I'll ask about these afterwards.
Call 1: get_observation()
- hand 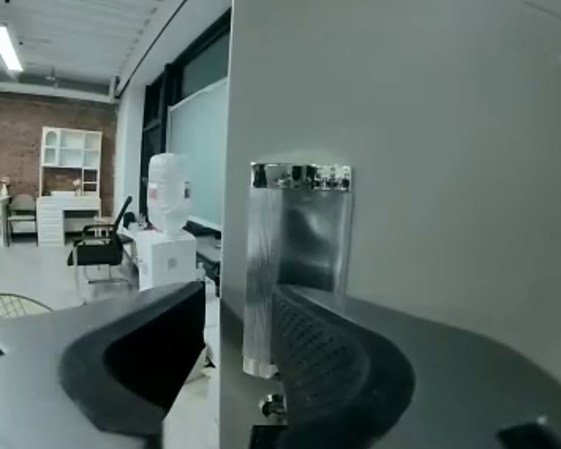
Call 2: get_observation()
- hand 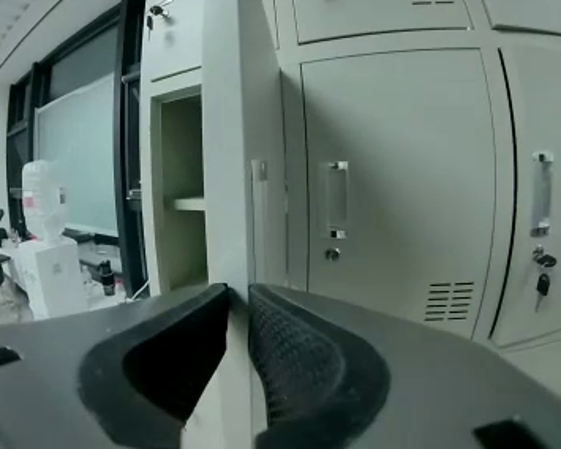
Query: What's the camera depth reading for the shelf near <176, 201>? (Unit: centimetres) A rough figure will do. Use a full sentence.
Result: The distance between the lens and the shelf near <176, 201> is 46 centimeters.
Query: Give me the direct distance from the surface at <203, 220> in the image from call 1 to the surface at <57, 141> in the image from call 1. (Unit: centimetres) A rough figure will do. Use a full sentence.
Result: A string stretched from the surface at <203, 220> in the image from call 1 to the surface at <57, 141> in the image from call 1 would measure 323 centimeters.
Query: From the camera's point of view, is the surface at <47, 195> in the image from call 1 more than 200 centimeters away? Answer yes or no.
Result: yes
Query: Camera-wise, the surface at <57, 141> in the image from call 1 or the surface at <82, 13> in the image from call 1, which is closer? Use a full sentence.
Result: For the surface at <57, 141> in the image from call 1 versus the surface at <82, 13> in the image from call 1, closer to the camera is the surface at <82, 13> in the image from call 1.
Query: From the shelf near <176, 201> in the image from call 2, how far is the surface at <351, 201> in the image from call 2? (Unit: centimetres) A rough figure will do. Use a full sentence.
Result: The actual distance between the shelf near <176, 201> in the image from call 2 and the surface at <351, 201> in the image from call 2 is close to 34 centimeters.
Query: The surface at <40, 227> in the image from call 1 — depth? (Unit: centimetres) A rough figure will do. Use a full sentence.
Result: The surface at <40, 227> in the image from call 1 lies at roughly 259 centimeters from the camera.
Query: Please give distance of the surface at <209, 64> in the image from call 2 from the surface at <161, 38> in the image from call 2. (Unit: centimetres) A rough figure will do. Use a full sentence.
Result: The direct distance between the surface at <209, 64> in the image from call 2 and the surface at <161, 38> in the image from call 2 works out to 41 centimeters.
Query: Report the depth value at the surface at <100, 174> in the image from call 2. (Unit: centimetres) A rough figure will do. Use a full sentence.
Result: From where the picture was taken, the surface at <100, 174> in the image from call 2 is about 149 centimeters away.
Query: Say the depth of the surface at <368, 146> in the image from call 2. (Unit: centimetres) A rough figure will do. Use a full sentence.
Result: The surface at <368, 146> in the image from call 2 has a depth from the camera of 30 centimeters.
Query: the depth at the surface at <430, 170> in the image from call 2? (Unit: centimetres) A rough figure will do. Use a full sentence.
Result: The surface at <430, 170> in the image from call 2 sits 29 centimeters from the camera.
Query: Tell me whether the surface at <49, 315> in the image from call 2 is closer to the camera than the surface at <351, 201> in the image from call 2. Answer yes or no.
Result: no
